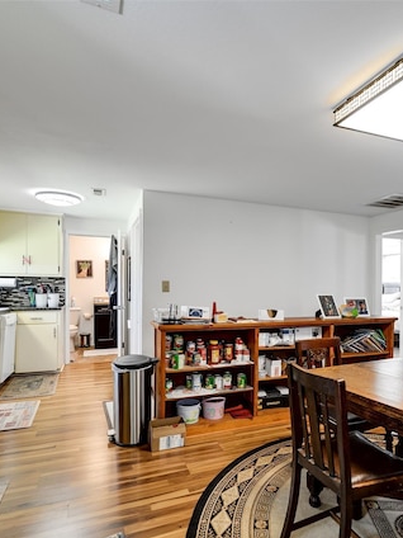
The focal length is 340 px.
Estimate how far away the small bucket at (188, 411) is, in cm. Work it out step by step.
Endpoints: (188, 398), (188, 424)
True span: about 23.8 cm
Span in pixels = 424 - 398 = 26 px
Distance from the camera = focal length * true span / span in pixels = 340 * 23.8 / 26 = 311.2 cm
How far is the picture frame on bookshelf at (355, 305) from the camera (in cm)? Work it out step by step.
Endpoints: (344, 306), (368, 306)
True span: about 26.8 cm
Span in pixels = 368 - 344 = 24 px
Distance from the camera = focal length * true span / span in pixels = 340 * 26.8 / 24 = 379.7 cm
